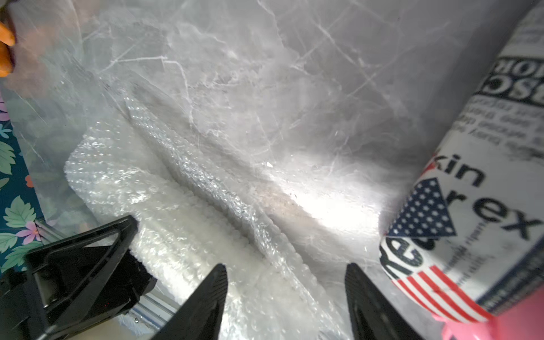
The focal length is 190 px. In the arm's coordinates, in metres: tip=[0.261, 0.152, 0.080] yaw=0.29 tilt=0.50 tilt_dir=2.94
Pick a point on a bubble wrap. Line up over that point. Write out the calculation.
Bubble wrap: at (121, 170)
Where the gripper would land: (319, 211)
Offset right in the image ~ -0.183 m
Offset up in the image ~ 0.023 m
Image right, in the arm's axes = (cos(yaw), sin(yaw)) = (cos(0.29), sin(0.29)) = (0.958, 0.286)
Image up, in the arm's axes = (-sin(yaw), cos(yaw)) = (-0.286, 0.958)
Move = offset right * image right + offset up * image up = -0.183 * (0.958, 0.286) + 0.023 * (-0.286, 0.958) = (-0.182, -0.030) m
Target = tip + move = (0.261, 0.152) + (-0.182, -0.030) = (0.079, 0.122) m
Distance to move = sqrt((-0.182)**2 + (-0.030)**2) = 0.184 m
Lined up to begin with (within 0.02 m)? 0.184 >= 0.02, so no
